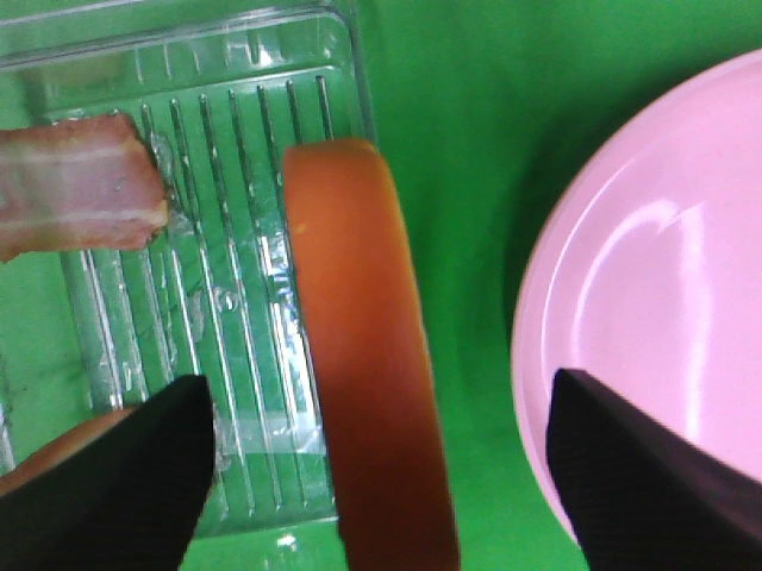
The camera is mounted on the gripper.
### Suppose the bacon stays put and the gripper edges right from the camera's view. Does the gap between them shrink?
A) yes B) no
B

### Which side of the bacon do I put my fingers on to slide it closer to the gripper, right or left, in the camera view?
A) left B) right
A

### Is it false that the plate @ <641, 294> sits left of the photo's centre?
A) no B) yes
B

